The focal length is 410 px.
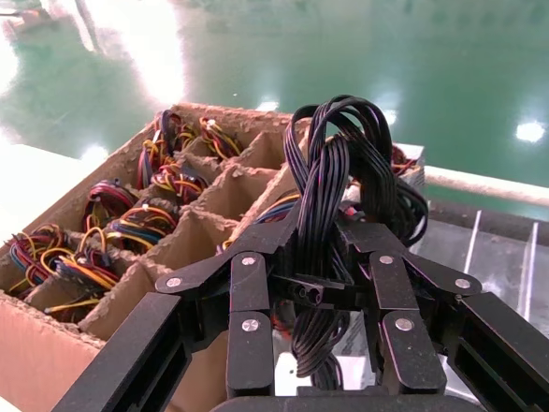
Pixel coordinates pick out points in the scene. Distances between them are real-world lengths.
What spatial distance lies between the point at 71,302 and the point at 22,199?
72.6cm

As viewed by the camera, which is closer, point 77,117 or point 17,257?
point 17,257

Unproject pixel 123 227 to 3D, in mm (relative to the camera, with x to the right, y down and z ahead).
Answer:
(-171, 24, 469)

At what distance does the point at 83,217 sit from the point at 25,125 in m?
3.179

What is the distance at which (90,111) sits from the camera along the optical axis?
3188 mm

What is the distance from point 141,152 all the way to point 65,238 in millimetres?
178

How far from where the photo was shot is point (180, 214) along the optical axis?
0.527 m

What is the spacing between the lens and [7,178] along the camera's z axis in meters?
1.116

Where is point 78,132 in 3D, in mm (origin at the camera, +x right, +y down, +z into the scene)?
(-1420, -532, 2994)

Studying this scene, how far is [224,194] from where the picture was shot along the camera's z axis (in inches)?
21.90

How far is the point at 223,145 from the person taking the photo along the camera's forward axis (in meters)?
0.583

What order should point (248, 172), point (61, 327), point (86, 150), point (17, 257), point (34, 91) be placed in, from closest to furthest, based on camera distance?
1. point (61, 327)
2. point (17, 257)
3. point (248, 172)
4. point (86, 150)
5. point (34, 91)

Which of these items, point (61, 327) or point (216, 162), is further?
point (216, 162)

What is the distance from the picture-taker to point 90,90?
3.457 m

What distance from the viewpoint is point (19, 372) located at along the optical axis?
435 mm

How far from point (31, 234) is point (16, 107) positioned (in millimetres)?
3581

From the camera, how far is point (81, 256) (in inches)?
18.67
